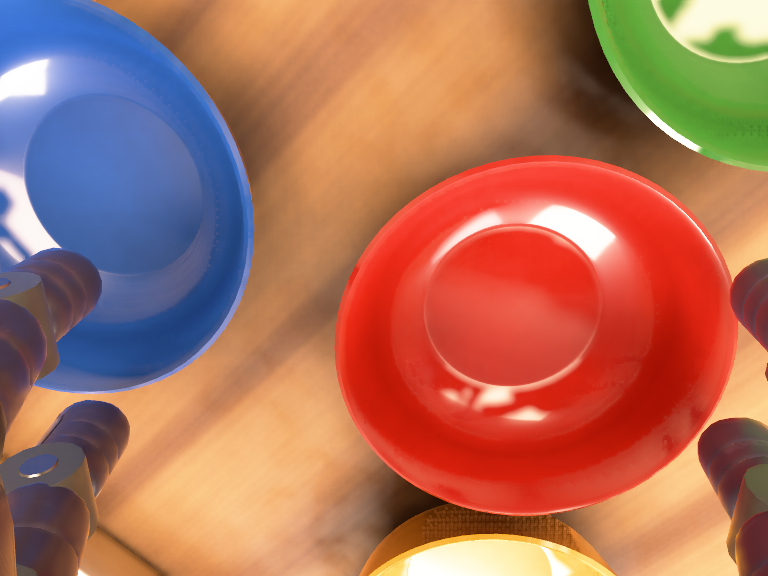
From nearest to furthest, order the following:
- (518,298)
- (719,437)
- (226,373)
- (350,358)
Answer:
(719,437)
(350,358)
(518,298)
(226,373)

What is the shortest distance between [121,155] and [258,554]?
7.25 inches

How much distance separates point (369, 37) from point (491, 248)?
0.082 metres

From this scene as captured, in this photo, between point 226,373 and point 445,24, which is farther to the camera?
point 226,373

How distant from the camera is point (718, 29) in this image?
0.177 meters

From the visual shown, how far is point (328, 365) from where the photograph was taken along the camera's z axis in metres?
0.231

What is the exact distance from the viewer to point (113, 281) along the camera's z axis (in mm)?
215

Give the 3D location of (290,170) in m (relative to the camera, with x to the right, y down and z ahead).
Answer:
(-0.033, -0.042, 0.206)

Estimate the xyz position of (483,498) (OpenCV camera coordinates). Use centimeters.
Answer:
(3.4, 7.2, 19.8)

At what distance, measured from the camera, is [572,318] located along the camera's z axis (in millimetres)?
212

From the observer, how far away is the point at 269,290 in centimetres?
22.2

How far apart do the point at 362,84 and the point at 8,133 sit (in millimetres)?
121

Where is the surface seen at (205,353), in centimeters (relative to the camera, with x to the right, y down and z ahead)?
(-7.2, 2.6, 23.3)

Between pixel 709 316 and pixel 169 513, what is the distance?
23.3 centimetres

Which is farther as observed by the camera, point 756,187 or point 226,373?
point 226,373

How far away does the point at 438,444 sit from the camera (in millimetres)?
209

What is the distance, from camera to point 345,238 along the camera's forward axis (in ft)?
0.699

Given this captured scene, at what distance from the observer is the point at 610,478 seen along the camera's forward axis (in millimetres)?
194

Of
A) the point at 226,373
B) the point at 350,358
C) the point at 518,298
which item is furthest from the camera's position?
the point at 226,373

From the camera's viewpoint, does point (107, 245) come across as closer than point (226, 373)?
Yes

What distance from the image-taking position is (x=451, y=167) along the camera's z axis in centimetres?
20.2

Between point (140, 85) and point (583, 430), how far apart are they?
19.4cm

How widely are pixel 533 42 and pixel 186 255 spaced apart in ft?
0.459
